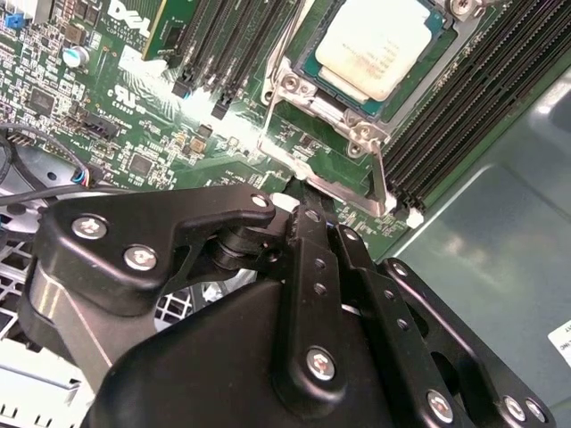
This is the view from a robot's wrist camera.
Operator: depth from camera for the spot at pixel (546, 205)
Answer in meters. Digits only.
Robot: 0.154
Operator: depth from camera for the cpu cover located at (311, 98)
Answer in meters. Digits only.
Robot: 0.180
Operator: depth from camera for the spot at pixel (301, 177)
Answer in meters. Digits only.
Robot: 0.157
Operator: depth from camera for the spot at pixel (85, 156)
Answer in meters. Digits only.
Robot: 0.204
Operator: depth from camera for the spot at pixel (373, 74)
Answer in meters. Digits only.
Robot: 0.169
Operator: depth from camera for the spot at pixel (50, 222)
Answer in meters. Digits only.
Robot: 0.066
